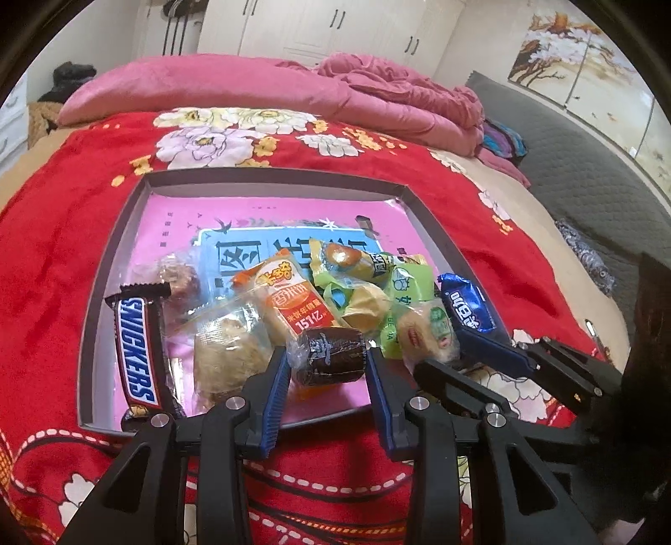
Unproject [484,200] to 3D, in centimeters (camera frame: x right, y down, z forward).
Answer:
(31.0, -17.7, 43.6)

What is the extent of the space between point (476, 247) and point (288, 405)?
283 millimetres

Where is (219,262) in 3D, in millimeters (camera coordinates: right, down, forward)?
(-86, -19, 186)

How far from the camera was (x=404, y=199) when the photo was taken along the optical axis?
0.989ft

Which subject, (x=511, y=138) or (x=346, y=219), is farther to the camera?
(x=511, y=138)

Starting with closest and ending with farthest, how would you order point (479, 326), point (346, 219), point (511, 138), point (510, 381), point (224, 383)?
1. point (224, 383)
2. point (479, 326)
3. point (510, 381)
4. point (346, 219)
5. point (511, 138)

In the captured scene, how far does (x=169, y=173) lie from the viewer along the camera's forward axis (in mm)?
199

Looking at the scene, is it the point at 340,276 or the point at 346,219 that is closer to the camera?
the point at 340,276

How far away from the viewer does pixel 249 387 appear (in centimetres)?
8.6

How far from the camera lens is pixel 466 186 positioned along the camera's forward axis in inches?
17.15

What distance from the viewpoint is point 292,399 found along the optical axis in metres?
0.14

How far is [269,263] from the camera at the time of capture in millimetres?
165

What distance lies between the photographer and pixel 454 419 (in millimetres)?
71

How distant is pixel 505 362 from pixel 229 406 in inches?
5.96

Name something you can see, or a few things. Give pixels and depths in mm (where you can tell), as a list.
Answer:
- clear-bagged cake (229, 350)
- grey-rimmed tray (273, 174): 245 mm
- orange rice-cracker packet (289, 298): 151 mm
- dark brown wrapped cake roll (331, 350): 110 mm

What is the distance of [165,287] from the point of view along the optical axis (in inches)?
4.62

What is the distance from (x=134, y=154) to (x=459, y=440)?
417mm

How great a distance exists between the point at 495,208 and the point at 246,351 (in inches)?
20.44
